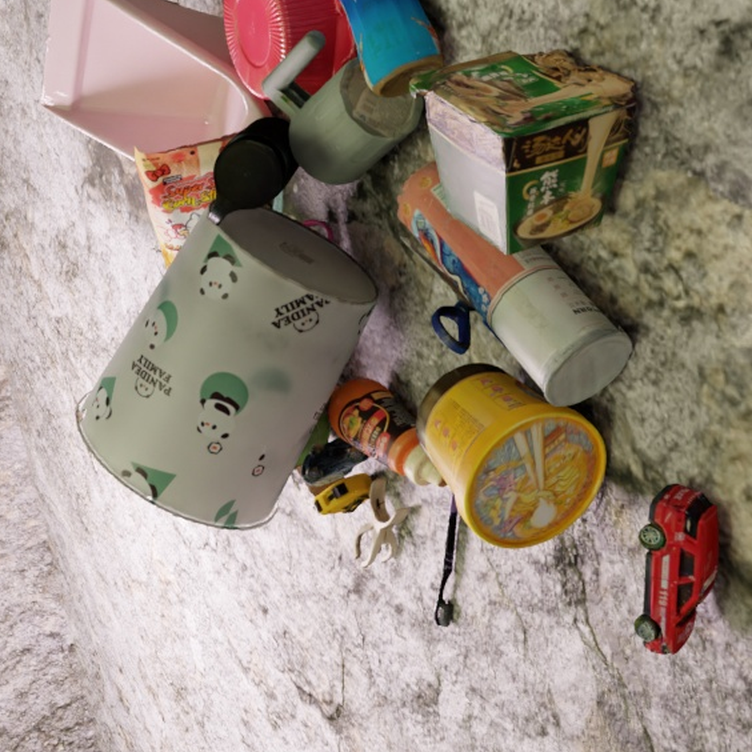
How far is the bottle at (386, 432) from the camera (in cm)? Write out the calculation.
Opposite edges: (327, 409), (443, 480)
Real span across the view ≈ 13.0 cm
Apparent span = √((443 - 327)² + (480 - 409)²) = 136 px
Focal length ≈ 1220 px
Depth = focal length · real span / apparent span = 1220 · 13.0 / 136 = 116.6 cm
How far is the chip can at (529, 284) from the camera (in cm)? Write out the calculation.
Opposite edges: (403, 184), (607, 386)
Real span across the view ≈ 21.6 cm
Apparent span = √((607 - 403)² + (386 - 184)²) = 287 px
Depth = focal length · real span / apparent span = 1220 · 21.6 / 287 = 91.8 cm
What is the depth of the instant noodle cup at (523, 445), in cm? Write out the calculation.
Opposite edges: (418, 410), (589, 506)
Real span across the view ≈ 15.3 cm
Apparent span = √((589 - 418)² + (506 - 410)²) = 196 px
Depth = focal length · real span / apparent span = 1220 · 15.3 / 196 = 95.2 cm
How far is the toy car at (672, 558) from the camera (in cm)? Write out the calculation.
Opposite edges: (682, 484), (672, 653)
Real span across the view ≈ 11.6 cm
Apparent span = √((682 - 672)² + (653 - 484)²) = 169 px
Depth = focal length · real span / apparent span = 1220 · 11.6 / 169 = 83.7 cm
